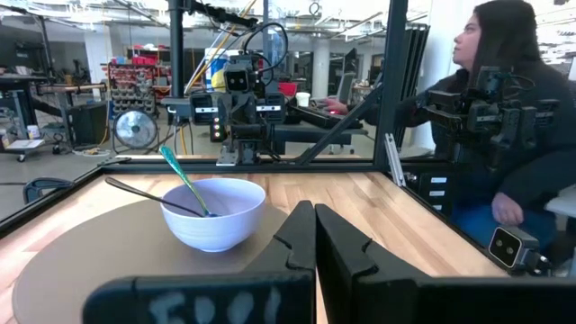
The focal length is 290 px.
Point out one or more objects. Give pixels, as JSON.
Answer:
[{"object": "person", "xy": [560, 148]}]

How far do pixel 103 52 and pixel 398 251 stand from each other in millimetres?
3967

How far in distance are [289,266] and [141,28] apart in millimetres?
3756

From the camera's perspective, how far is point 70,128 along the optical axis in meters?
3.250

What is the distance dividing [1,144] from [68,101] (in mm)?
752

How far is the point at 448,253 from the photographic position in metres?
0.346

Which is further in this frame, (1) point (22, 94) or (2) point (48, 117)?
(2) point (48, 117)

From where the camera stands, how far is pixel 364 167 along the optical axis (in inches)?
23.66

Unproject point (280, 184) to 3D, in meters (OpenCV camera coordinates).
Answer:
(-0.018, 0.036, 0.517)

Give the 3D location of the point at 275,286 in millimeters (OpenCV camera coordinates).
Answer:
(-2, 15, 35)

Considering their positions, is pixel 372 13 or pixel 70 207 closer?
pixel 70 207

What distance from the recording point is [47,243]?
0.368 meters

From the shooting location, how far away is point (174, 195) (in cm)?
40.0

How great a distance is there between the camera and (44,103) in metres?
3.274

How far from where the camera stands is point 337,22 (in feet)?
10.001

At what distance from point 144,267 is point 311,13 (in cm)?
322.1

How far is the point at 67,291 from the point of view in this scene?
0.972 ft

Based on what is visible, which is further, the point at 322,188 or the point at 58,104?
the point at 58,104
